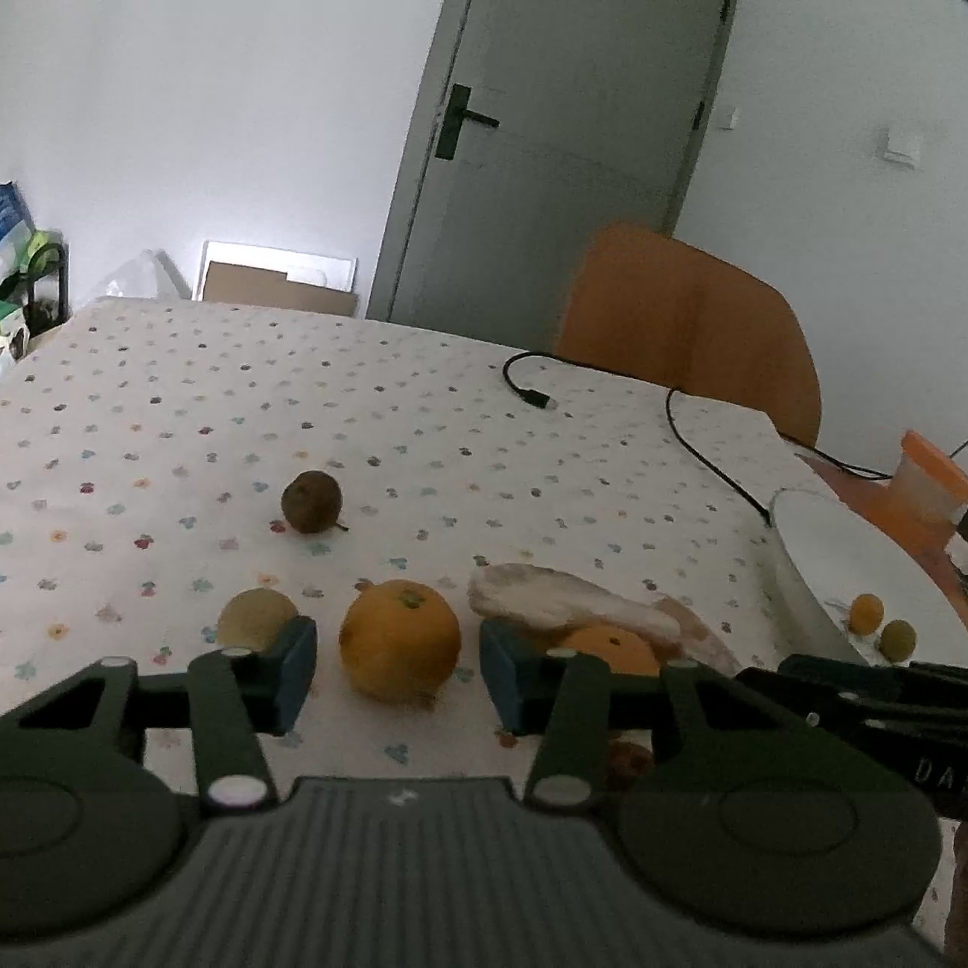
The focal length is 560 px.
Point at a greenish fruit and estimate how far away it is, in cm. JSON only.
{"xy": [257, 620], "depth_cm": 15.8}
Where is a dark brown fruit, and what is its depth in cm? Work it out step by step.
Location: (311, 501)
Endpoints: (311, 470), (311, 534)
Apparent size = 534 - 470 = 64 px
Actual size ≈ 2.6 cm
Distance from the camera = focal length · actual size / apparent size = 560 · 2.6 / 64 = 22.8 cm
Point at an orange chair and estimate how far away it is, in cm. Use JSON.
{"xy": [691, 321], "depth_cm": 68.3}
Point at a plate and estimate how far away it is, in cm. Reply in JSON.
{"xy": [855, 552], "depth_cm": 29.6}
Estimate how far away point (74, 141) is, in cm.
117.5
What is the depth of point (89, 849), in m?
0.043
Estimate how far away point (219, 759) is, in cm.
6.6
